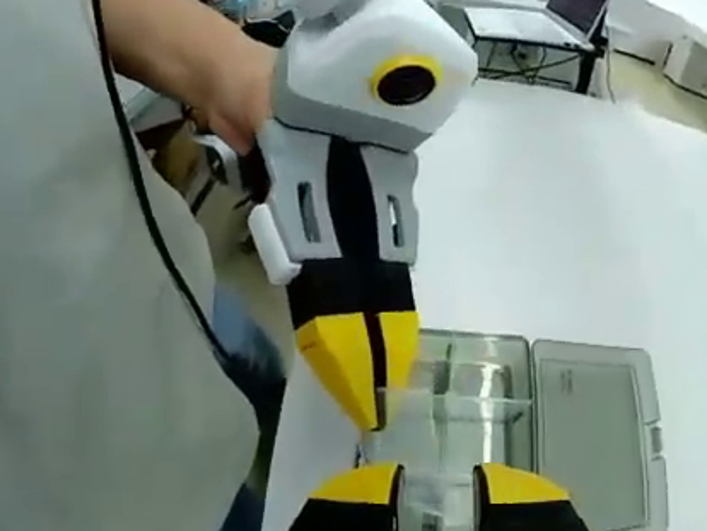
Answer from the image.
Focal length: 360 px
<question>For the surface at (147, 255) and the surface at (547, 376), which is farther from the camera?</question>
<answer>surface at (547, 376)</answer>
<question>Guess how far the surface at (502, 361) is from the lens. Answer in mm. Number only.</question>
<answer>274</answer>
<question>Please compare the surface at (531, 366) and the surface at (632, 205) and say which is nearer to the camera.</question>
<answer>surface at (531, 366)</answer>
